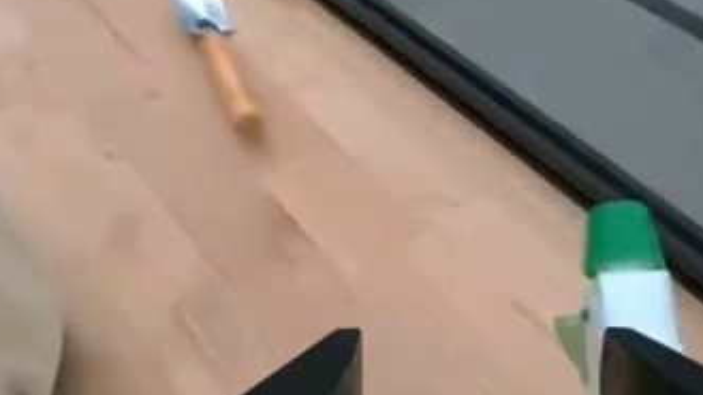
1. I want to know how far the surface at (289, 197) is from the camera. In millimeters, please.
373
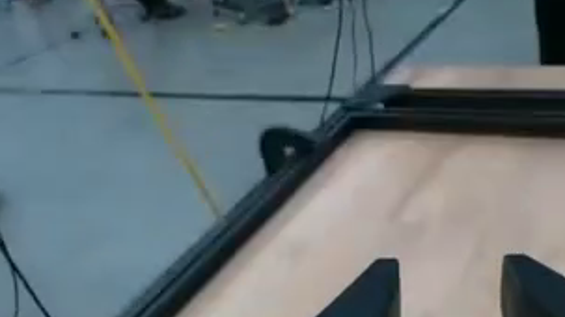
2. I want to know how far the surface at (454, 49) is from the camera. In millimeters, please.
3070
